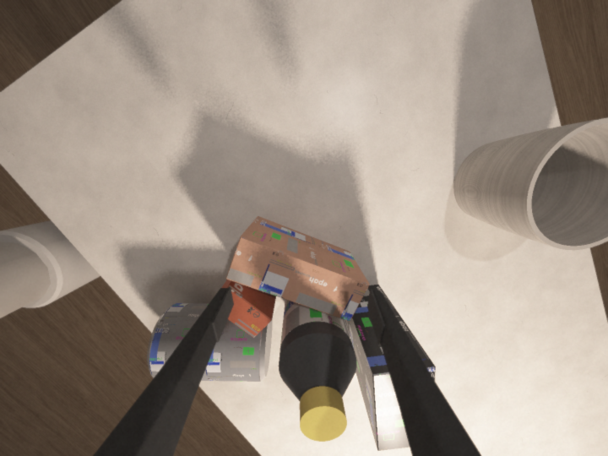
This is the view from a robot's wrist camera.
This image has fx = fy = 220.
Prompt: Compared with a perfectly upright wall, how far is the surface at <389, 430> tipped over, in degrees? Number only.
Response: 90

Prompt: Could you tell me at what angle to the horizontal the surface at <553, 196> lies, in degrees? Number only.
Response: 86

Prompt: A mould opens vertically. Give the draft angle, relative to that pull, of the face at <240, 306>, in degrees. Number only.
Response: 90

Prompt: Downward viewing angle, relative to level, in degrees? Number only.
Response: 75

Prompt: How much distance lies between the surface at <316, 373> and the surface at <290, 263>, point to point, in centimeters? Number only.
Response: 7.9

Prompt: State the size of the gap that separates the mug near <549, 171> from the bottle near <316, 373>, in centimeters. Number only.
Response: 16.3

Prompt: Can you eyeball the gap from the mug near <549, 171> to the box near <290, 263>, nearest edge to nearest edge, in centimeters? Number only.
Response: 12.4

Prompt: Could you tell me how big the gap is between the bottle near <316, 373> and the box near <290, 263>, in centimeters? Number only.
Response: 0.3

